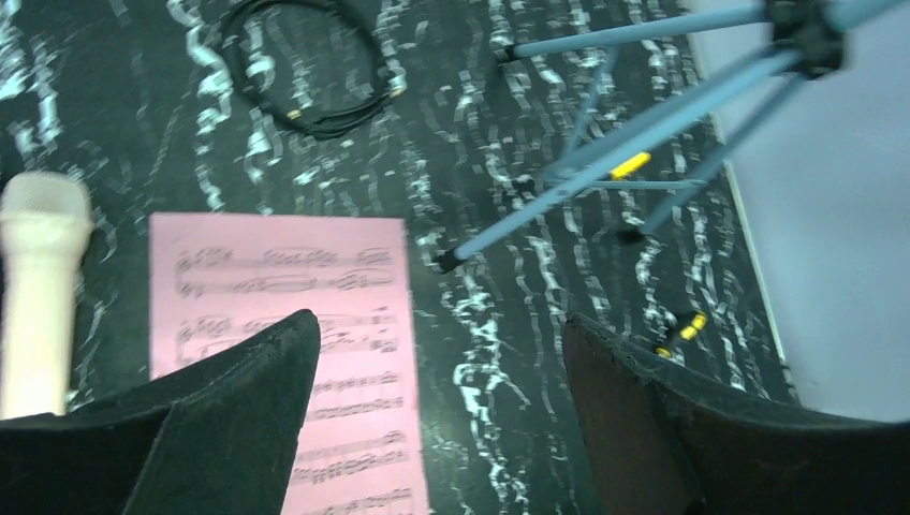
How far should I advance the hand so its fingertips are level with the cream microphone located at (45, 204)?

Along where the gripper points, the separation between its tips and the cream microphone located at (45, 204) is 0.134 m.

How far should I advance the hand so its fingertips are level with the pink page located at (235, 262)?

Along where the gripper points, the separation between its tips and the pink page located at (235, 262) is 0.160 m.

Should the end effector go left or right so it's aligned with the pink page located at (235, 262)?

Relative to the end effector, the pink page located at (235, 262) falls on the left.

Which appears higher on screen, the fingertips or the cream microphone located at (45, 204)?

In the image, the cream microphone located at (45, 204) appears higher than the fingertips.

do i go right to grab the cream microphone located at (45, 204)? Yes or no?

no

